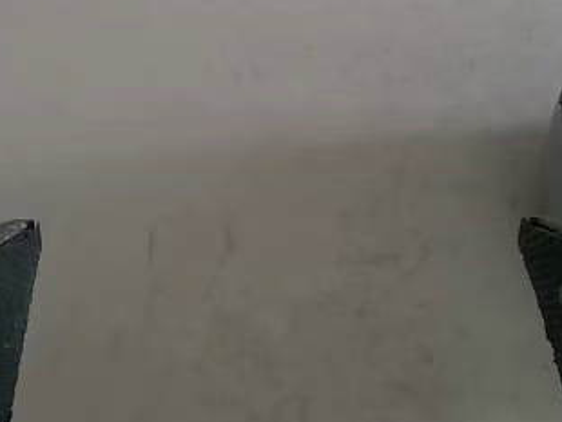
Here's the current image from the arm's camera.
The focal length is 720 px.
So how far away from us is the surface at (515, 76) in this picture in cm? 23.9
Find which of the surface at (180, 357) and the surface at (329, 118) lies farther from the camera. surface at (329, 118)
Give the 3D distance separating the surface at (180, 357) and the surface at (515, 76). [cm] 14.5
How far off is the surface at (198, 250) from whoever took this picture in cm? 18.9
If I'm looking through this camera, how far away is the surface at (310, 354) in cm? 16.7
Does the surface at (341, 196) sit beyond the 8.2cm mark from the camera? yes
